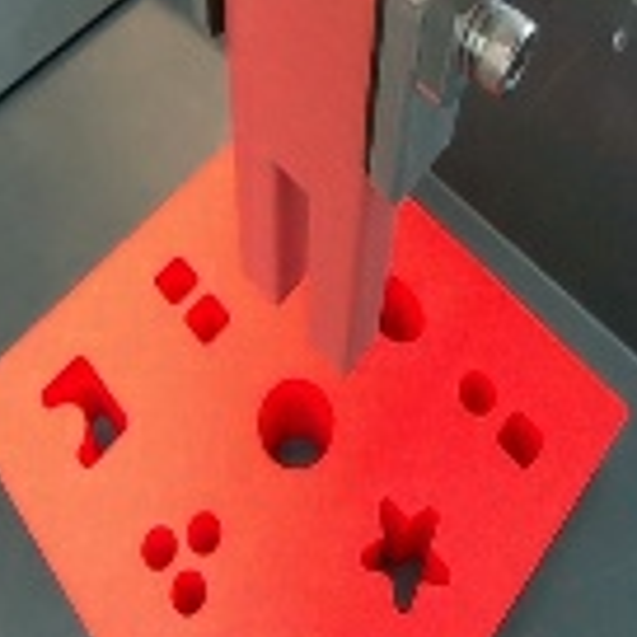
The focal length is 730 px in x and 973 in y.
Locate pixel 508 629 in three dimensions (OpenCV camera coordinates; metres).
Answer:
(0.089, 0.110, 0.363)

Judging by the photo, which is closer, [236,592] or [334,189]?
[334,189]

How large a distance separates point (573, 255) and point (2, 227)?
13.52 inches

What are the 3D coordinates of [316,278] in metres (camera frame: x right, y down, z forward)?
(-0.001, -0.007, 0.173)

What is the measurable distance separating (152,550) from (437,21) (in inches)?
10.47

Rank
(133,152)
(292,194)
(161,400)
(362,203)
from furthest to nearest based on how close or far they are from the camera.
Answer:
(133,152) → (161,400) → (292,194) → (362,203)

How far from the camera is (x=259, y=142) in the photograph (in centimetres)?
15.8

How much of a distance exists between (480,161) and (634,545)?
17.8cm

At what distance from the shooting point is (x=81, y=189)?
456mm

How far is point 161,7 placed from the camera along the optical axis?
523mm

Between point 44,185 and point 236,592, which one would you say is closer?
point 236,592

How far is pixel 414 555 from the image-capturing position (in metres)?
0.354

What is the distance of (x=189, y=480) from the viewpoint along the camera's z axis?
0.333m

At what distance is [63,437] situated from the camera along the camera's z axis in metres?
0.338

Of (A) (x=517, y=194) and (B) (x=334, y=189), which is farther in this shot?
(A) (x=517, y=194)

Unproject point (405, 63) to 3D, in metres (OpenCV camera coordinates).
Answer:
(0.013, -0.029, 0.110)

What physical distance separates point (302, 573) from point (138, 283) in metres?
0.139

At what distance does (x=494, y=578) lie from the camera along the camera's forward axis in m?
0.320

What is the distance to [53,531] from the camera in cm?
32.1

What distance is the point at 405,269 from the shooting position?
381 mm

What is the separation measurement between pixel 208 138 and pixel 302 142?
0.342m

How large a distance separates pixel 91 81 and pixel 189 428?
9.50 inches

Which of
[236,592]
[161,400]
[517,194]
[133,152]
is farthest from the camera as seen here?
[133,152]
